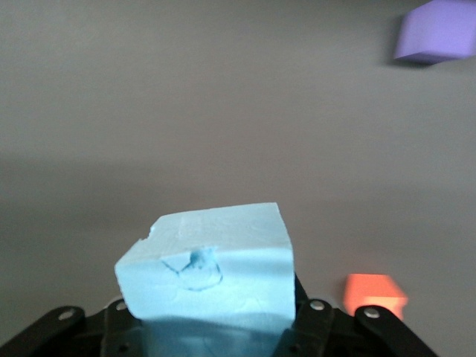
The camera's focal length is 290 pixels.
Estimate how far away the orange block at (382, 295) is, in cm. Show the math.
Actual size ≈ 9.7 cm
Edge pixels: (345, 292), (406, 298)
Apparent size = √((406 - 345)² + (298 - 292)²) = 61 px
Depth = focal length × actual size / apparent size = 290 × 9.7 / 61 = 46.1 cm
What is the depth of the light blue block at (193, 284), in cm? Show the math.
Actual size ≈ 6.1 cm
Edge pixels: (121, 291), (293, 276)
Apparent size = √((293 - 121)² + (291 - 276)²) = 173 px
Depth = focal length × actual size / apparent size = 290 × 6.1 / 173 = 10.2 cm
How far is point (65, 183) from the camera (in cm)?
44.8
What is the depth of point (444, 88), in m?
0.42
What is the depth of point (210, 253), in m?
0.10
